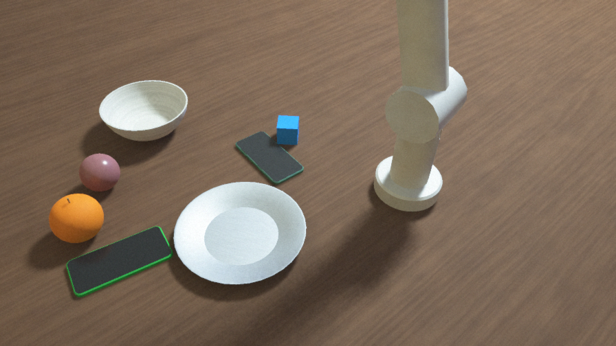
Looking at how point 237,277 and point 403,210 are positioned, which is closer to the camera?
point 237,277

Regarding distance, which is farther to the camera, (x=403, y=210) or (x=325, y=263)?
(x=403, y=210)

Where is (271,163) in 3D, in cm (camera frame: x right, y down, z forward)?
(-7.0, -1.9, 90.8)

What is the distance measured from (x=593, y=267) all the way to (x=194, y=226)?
2.120 ft

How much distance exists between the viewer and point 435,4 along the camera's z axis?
24.75 inches

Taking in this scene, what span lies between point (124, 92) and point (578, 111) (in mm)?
986

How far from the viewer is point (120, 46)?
122.3 centimetres

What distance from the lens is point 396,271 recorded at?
2.453 feet

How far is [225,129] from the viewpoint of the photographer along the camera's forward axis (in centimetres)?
99.1

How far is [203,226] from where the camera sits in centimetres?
79.6

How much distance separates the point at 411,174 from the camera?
0.806m

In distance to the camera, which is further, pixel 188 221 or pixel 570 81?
pixel 570 81

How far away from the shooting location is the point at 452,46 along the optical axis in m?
1.264

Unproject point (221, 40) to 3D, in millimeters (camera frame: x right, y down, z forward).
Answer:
(-227, -350, 1259)

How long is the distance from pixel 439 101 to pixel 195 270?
1.437 feet

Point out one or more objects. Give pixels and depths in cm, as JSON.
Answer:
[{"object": "block", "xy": [287, 130], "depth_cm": 93.5}, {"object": "phone", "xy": [269, 157], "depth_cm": 91.9}, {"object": "ball", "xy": [99, 172], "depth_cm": 81.2}]

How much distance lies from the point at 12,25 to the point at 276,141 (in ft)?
2.856

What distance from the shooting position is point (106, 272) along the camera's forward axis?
0.724 m
